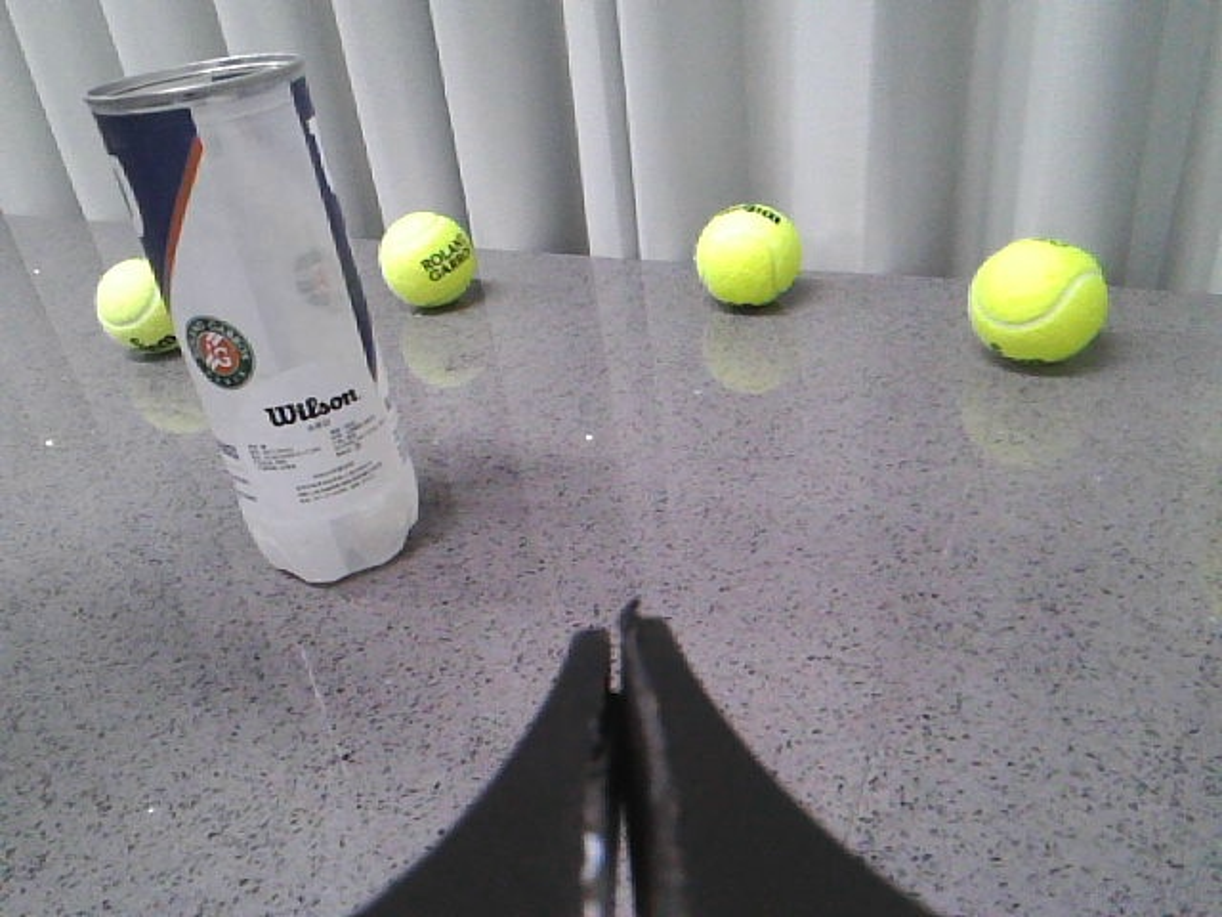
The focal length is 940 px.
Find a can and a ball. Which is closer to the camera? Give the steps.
Can: at (214, 148), depth ≈ 31.3 cm
Ball: at (1037, 297), depth ≈ 48.4 cm
Compare the depths: 31.3 < 48.4
Closer to the camera: can
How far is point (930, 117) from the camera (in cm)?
61.8
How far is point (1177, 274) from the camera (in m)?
0.60
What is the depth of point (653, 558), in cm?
40.5
